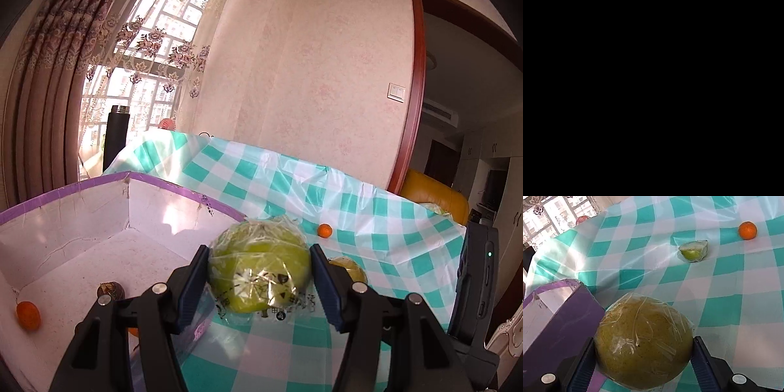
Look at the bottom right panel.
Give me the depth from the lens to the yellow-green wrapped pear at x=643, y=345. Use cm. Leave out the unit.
9.7
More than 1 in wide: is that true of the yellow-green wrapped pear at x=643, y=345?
yes
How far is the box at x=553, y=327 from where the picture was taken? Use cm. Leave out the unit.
19.3
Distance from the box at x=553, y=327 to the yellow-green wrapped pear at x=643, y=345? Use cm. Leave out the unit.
13.8
